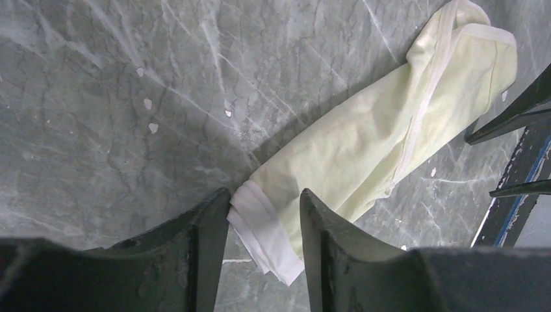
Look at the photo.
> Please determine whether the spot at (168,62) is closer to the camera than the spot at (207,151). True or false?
true
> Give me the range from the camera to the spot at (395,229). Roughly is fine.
From where the picture was taken, the spot at (395,229) is about 24 cm away.
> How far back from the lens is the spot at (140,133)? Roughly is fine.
The distance from the camera to the spot at (140,133) is 12 cm.
